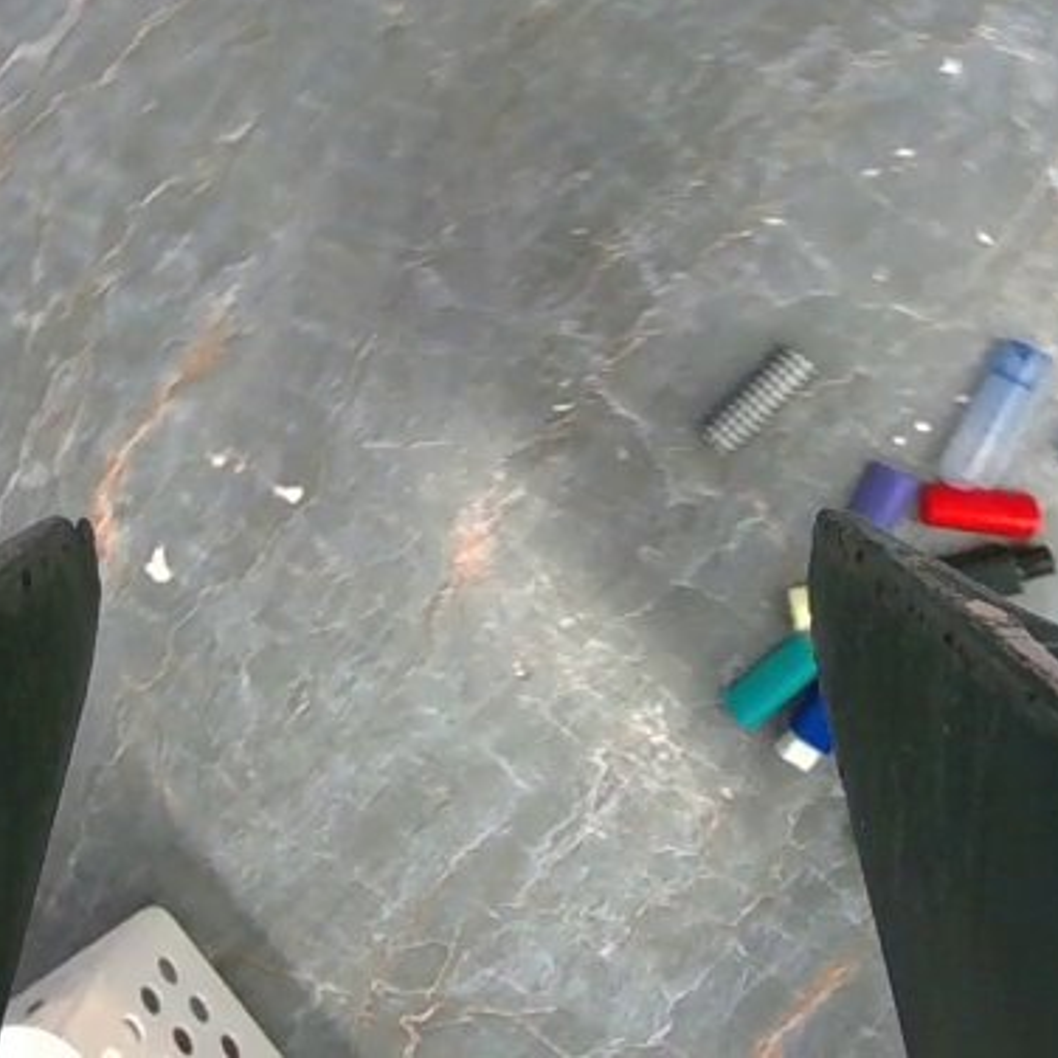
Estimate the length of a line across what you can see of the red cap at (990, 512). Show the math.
Actual size ~ 3.2 cm
Opposite edges: (920, 507), (1038, 516)
Apparent size = sqrt((1038 - 920)**2 + (516 - 507)**2) = 118 px
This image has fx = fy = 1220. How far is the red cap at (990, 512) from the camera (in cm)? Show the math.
Distance from the camera = focal length * actual size / apparent size = 1220 * 3.2 / 118 = 33.1 cm
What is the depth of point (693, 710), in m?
0.36
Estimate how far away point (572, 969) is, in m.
0.37
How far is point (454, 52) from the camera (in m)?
0.35
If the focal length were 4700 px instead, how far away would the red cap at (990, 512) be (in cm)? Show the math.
Distance from the camera = focal length * actual size / apparent size = 4700 * 3.2 / 118 = 127.5 cm
